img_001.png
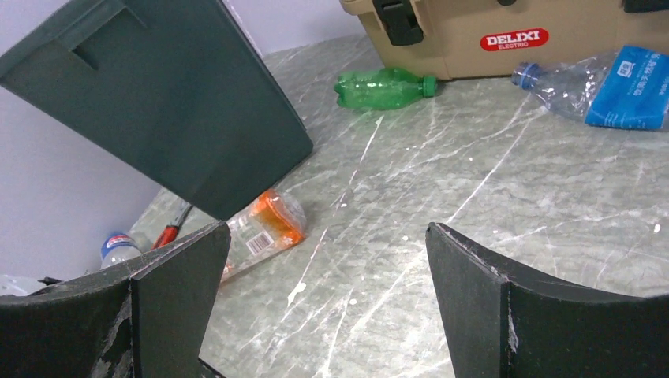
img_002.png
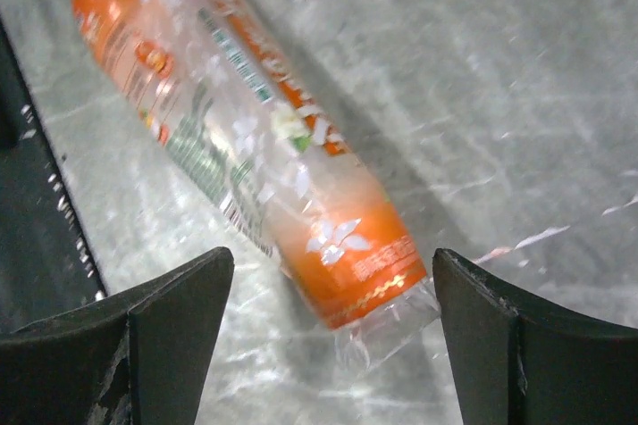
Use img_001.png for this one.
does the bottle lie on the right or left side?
right

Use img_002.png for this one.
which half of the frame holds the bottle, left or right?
left

